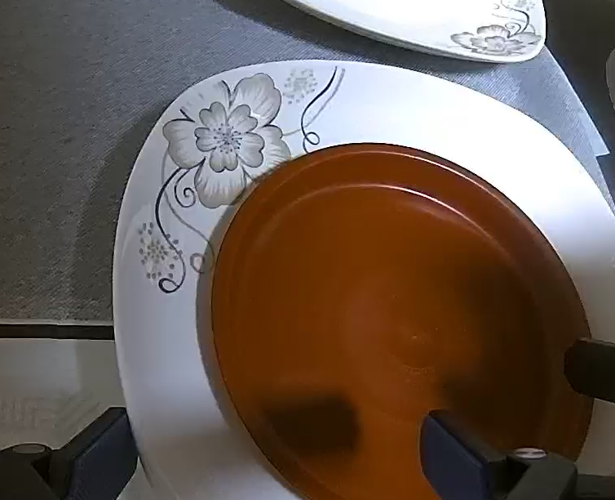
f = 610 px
> If I'm looking through this camera, how far away is the flowered plate located at column 585, row 187?
(A) 9.4 inches
(B) 19.1 inches
A
> From the camera's point of view, which is nearer: the surface at column 29, row 323 or the surface at column 150, row 21?
(A) the surface at column 29, row 323
(B) the surface at column 150, row 21
A
> distance from camera to the surface at column 320, row 227?
(A) 3.7 inches
(B) 5.4 inches
(C) 11.7 inches
(D) 7.9 inches
D
> Does the surface at column 507, row 113 sit beyond the 4 inches mark from the camera?
(A) Yes
(B) No
A
> In the actual world, the surface at column 507, row 113 is how far from the flowered plate located at column 585, row 187?
(A) 1.8 inches
(B) 4.4 inches
(C) 2.8 inches
A
> Which is nearer to us in this shot, the surface at column 494, row 161 or the surface at column 75, row 315?
(A) the surface at column 75, row 315
(B) the surface at column 494, row 161
A
> Say how far the surface at column 29, row 323 is from the surface at column 150, row 21.
(A) 3.4 inches
(B) 5.7 inches
B
> Tell me the distance from the camera to the surface at column 280, row 107.
(A) 16.8 inches
(B) 8.5 inches
B
